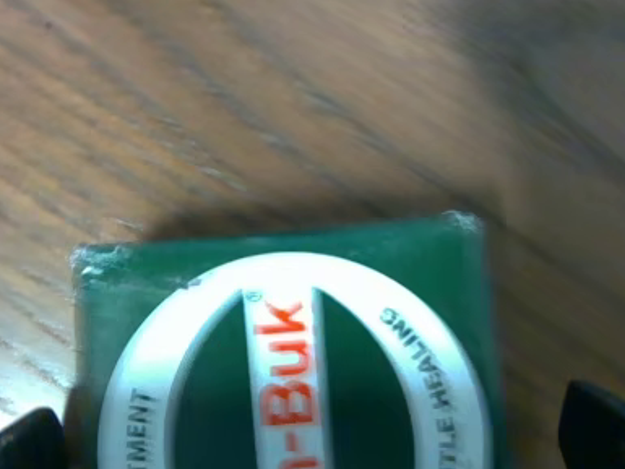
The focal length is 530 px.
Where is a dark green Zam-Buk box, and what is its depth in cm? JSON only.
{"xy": [293, 422], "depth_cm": 8.0}
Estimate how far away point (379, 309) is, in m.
0.082
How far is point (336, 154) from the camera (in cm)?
10.7
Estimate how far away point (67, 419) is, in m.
0.099
